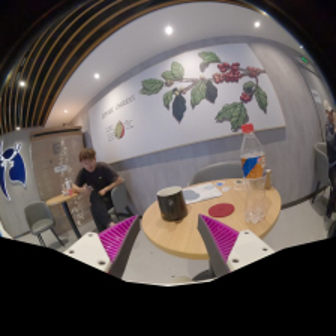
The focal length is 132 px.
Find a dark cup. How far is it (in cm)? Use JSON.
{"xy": [171, 203], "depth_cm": 39.7}
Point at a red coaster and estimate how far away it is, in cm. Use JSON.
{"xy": [221, 209], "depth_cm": 40.0}
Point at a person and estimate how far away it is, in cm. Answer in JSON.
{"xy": [99, 186], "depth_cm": 158.4}
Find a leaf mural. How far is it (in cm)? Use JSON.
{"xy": [203, 87], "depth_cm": 123.5}
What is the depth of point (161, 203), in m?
0.419
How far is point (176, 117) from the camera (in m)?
1.457
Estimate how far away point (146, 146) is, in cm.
172.2
